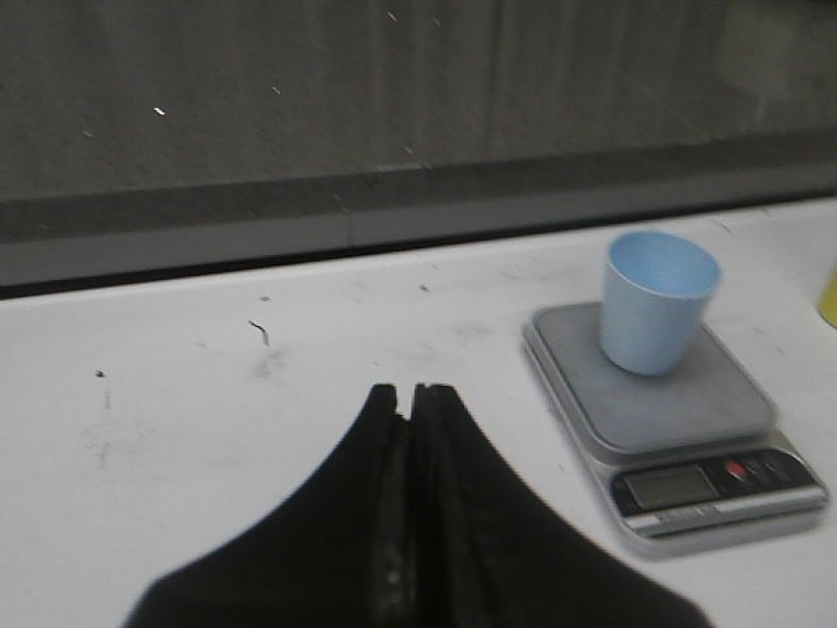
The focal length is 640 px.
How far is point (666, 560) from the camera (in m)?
0.40
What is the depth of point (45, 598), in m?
0.36
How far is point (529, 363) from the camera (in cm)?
53.3
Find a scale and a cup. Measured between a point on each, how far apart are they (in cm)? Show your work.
Scale: at (689, 461), depth ≈ 43.2 cm
Cup: at (661, 278), depth ≈ 47.3 cm
Difference in the image plane ≈ 12.3 cm
Depth difference = 47.3 - 43.2 = 4.1 cm
Distance = sqrt(difference in the image plane^2 + depth difference^2) = sqrt(12.3^2 + 4.1^2) = 13.0 cm
